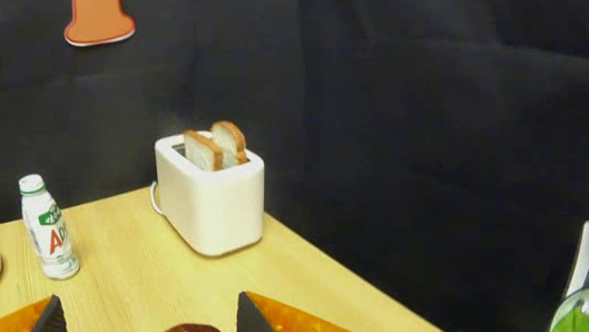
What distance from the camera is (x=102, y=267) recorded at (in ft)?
1.58

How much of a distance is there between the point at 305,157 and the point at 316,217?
7.90 inches

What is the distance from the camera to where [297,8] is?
912mm

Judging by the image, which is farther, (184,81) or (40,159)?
(184,81)

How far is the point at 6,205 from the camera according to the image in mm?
611

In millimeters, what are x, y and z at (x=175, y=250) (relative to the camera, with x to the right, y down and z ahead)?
(-186, 159, 545)

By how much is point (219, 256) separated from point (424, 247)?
53.7 centimetres

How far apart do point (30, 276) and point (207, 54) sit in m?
0.67

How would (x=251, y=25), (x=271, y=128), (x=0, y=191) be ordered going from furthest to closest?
(x=271, y=128) → (x=251, y=25) → (x=0, y=191)

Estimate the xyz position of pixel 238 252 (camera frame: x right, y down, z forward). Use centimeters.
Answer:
(-8.1, 15.5, 55.0)

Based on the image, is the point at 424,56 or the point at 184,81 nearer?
the point at 424,56

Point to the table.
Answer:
[185, 270]

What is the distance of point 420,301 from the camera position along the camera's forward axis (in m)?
0.85

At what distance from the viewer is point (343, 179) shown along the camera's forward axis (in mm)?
956

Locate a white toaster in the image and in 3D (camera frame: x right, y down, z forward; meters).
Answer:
(208, 198), at (-0.116, 0.052, 0.479)

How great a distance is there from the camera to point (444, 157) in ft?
2.46

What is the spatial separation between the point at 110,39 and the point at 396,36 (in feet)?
2.11

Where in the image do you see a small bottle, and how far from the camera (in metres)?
(47, 230), 0.401 metres

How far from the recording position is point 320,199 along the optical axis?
102.9 cm

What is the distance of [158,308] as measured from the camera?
421 millimetres
